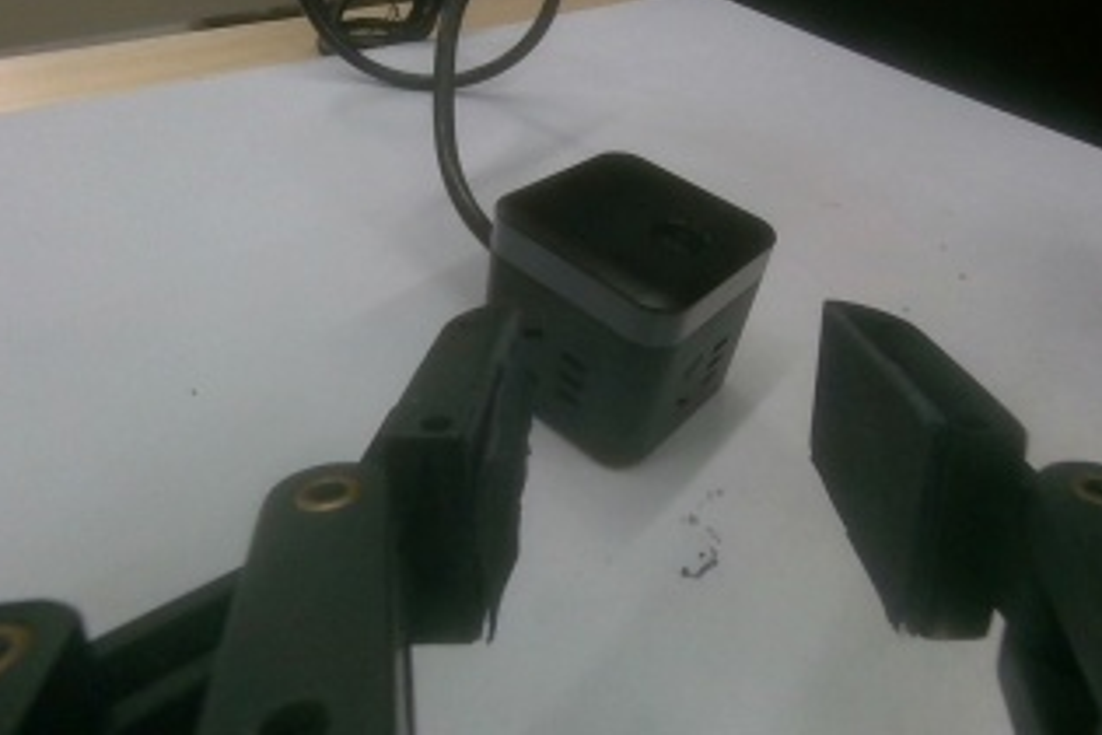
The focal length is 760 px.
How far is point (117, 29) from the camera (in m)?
1.315
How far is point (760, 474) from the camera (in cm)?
21.5
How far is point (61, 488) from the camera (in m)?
0.173
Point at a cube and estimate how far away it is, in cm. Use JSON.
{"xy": [627, 267], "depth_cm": 18.1}
